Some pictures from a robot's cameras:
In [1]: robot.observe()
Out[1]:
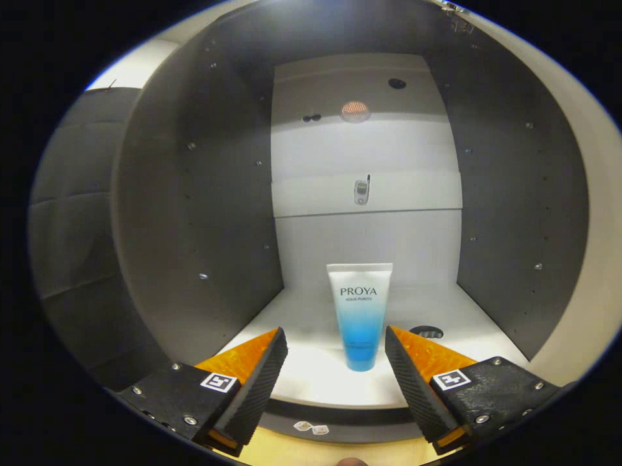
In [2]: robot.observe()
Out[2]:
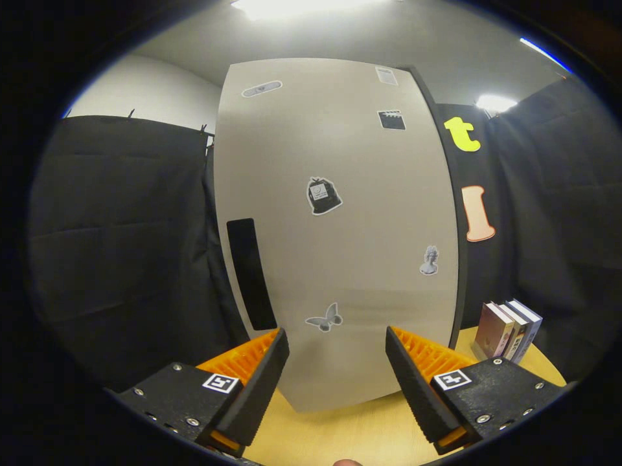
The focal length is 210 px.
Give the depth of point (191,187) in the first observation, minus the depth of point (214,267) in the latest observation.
-83.4 cm.
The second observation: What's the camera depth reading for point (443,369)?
7.2 cm.
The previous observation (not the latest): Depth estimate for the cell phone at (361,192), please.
34.8 cm.
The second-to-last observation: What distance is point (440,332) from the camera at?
20.5 cm.
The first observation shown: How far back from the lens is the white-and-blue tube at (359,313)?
14.8 cm.
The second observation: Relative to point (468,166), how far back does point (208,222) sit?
30.7 cm.
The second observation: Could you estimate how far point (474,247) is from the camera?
77.3 cm.
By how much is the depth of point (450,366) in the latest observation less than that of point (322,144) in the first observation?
28.7 cm.
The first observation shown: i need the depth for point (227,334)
23.7 cm.
